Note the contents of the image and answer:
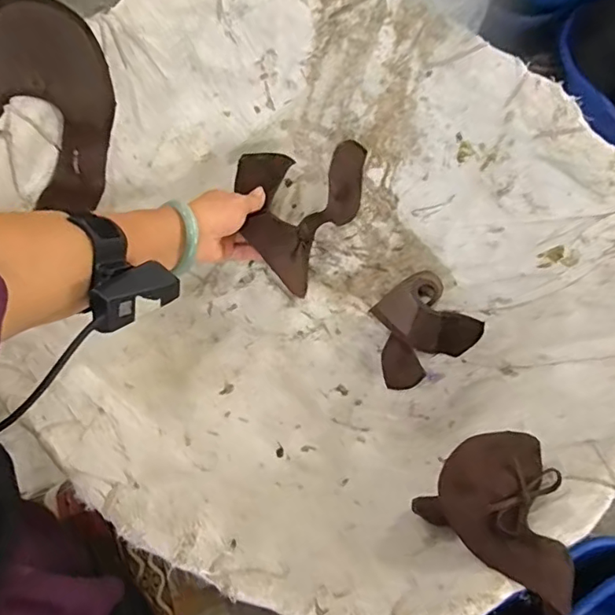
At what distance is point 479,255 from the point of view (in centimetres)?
60.2

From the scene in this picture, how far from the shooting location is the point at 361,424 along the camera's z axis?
22.33 inches

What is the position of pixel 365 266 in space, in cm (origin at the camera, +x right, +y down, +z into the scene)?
(6.8, -4.6, 61.4)

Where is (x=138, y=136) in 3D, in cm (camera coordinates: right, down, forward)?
(-17.9, -17.9, 55.7)

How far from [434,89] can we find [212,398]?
1.340 feet

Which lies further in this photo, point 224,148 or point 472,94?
point 224,148

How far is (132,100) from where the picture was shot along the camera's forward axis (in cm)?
53.8

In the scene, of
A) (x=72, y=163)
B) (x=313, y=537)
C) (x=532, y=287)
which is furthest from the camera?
(x=532, y=287)

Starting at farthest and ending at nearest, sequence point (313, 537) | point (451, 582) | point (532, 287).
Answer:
1. point (532, 287)
2. point (313, 537)
3. point (451, 582)

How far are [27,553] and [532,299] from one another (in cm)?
53.5

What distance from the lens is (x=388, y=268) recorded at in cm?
61.3

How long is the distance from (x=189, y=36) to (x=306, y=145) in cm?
16.8

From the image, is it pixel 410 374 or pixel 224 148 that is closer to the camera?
pixel 410 374

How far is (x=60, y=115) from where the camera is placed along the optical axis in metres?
0.477

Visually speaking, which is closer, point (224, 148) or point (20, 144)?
point (20, 144)

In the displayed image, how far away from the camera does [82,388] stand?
454 mm

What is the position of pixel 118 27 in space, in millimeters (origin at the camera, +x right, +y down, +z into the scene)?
(-175, -257, 496)

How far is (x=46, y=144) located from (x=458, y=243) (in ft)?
1.446

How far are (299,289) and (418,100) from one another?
242 millimetres

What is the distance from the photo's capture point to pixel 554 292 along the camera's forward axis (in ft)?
1.832

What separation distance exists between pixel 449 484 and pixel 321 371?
7.82 inches

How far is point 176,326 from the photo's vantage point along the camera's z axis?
0.582 meters

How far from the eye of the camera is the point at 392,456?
0.549 metres
